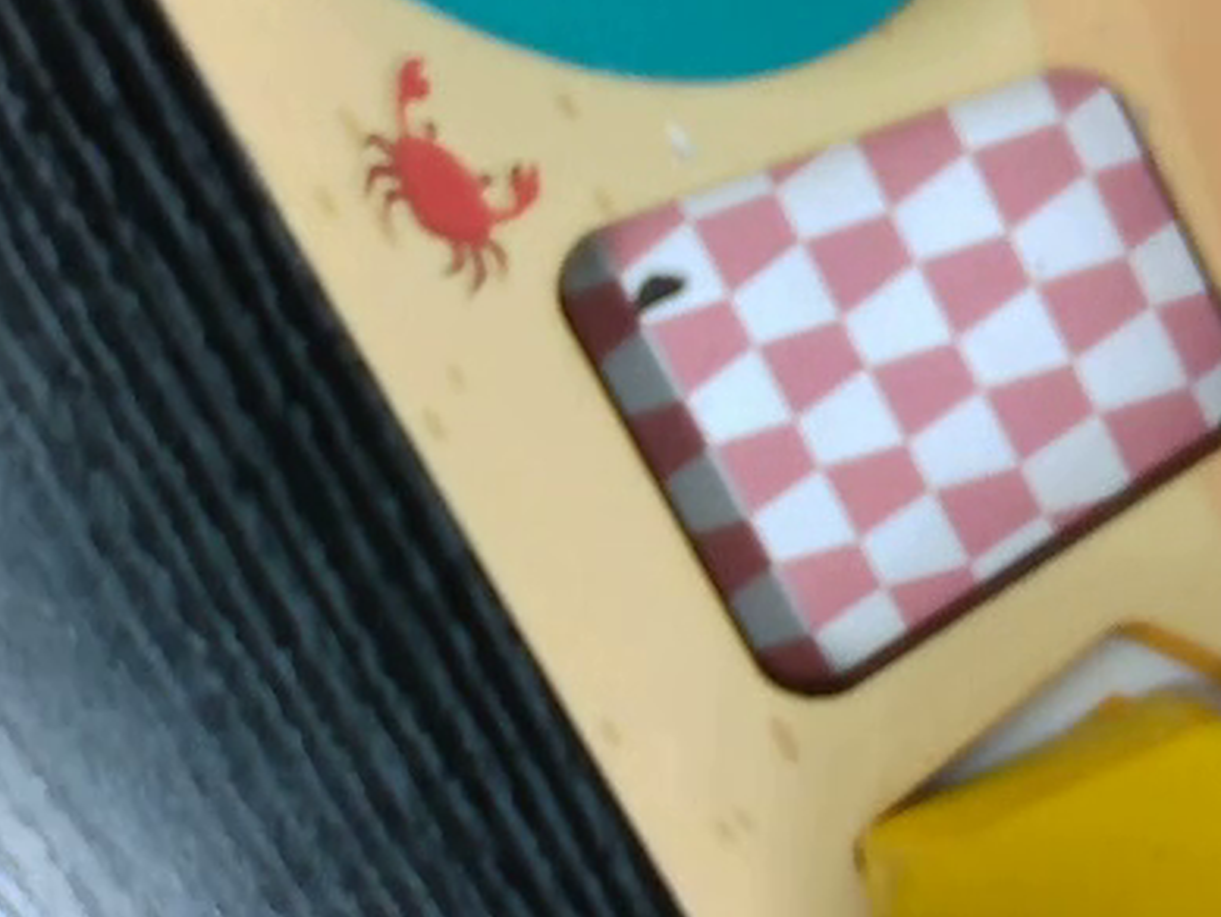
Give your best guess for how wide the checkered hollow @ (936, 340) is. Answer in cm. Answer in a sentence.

In reality, the checkered hollow @ (936, 340) is 3.4 cm wide.

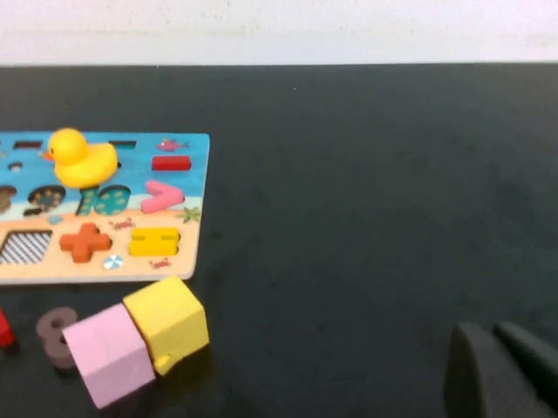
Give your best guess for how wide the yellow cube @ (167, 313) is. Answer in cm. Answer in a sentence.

In reality, the yellow cube @ (167, 313) is 3.6 cm wide.

